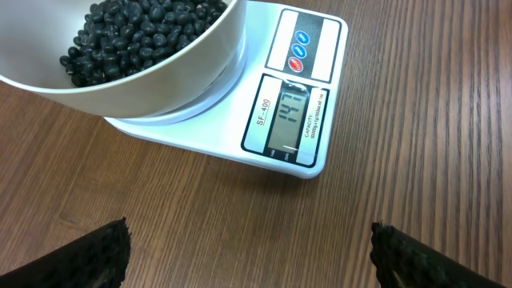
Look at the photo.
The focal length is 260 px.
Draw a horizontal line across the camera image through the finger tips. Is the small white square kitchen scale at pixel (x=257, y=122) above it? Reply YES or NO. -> YES
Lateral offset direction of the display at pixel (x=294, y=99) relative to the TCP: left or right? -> Right
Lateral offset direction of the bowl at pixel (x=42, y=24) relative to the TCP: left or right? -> Left
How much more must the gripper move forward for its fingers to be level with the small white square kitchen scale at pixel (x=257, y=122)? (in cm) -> About 11.5 centimeters
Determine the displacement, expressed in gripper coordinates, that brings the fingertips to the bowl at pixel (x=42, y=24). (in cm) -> Left: 16.0 centimeters, up: 6.8 centimeters and forward: 14.0 centimeters
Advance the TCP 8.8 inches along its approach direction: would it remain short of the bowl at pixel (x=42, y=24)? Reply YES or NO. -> NO
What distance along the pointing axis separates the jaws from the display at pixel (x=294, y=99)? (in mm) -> About 129 millimeters
